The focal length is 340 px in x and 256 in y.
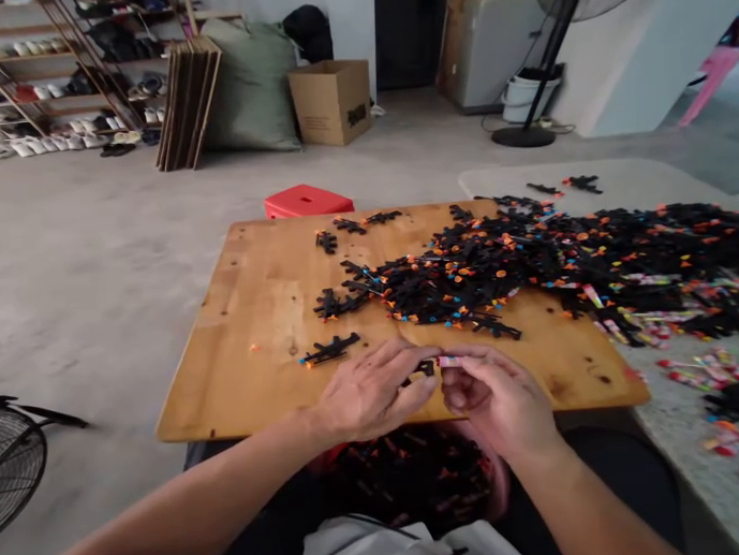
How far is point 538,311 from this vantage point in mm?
586

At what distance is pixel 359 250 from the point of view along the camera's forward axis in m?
0.757

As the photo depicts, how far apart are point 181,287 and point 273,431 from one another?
125.9 centimetres

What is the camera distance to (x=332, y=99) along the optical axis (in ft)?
7.712

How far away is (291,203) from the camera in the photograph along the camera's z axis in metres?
1.274

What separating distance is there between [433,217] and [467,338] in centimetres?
44.0

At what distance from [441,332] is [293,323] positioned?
0.256 m

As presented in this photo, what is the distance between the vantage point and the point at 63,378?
105.8 cm

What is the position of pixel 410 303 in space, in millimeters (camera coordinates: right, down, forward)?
(69, 60, 590)

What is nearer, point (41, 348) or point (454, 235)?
point (454, 235)

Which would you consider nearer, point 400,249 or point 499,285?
point 499,285

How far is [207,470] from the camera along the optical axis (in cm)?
27.8

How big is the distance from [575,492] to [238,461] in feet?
0.947

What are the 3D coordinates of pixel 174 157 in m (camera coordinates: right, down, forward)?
(-1.350, -1.090, 2.390)

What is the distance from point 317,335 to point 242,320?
15.4cm

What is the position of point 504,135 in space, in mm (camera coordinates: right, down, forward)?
(978, -1367, 2643)

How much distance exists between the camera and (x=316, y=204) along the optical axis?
1.234 m

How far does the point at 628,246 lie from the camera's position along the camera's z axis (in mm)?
620

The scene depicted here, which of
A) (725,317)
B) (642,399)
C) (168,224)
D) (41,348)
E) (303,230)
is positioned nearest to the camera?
(642,399)

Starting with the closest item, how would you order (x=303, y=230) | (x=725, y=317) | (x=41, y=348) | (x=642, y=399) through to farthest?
(x=642, y=399) → (x=725, y=317) → (x=303, y=230) → (x=41, y=348)

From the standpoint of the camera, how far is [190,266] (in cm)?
145.8

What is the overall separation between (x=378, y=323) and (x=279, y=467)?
324 mm

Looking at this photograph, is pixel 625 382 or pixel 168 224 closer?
pixel 625 382
